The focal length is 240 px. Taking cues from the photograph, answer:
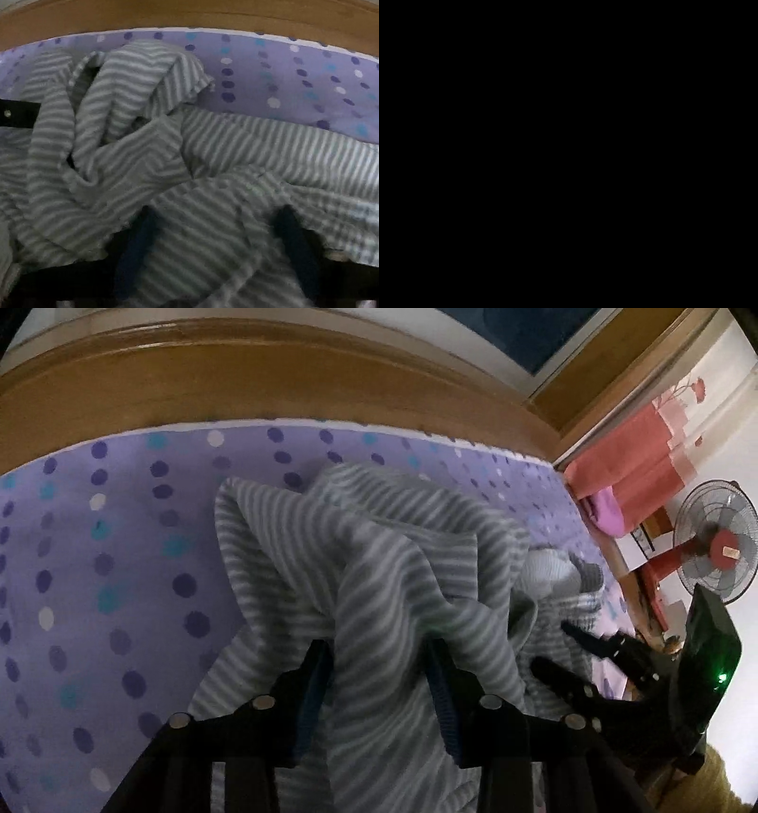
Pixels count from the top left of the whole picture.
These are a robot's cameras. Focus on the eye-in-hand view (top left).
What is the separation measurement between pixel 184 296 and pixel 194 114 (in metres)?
0.124

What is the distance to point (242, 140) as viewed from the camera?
0.155m

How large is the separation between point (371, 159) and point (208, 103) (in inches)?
5.52

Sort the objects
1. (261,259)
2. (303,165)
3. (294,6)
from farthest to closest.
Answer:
(294,6)
(303,165)
(261,259)

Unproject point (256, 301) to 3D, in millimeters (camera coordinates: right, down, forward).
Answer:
(31, 72, 94)

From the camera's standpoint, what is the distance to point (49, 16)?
0.277 meters

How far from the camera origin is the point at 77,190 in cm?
13.8

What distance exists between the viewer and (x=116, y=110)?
156 millimetres

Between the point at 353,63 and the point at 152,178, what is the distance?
264 millimetres

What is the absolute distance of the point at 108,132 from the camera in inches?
6.22

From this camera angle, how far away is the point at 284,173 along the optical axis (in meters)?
0.140

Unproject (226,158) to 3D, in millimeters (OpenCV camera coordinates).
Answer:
(24, 3, 150)

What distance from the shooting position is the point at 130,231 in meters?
0.097

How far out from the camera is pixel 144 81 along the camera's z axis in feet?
0.503

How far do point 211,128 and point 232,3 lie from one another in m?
0.185

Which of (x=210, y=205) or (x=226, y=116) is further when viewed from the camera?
(x=226, y=116)

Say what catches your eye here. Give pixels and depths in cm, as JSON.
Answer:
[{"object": "grey-and-white striped garment", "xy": [285, 159], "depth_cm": 14.6}, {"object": "purple dotted bedsheet", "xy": [362, 91], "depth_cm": 19.4}]
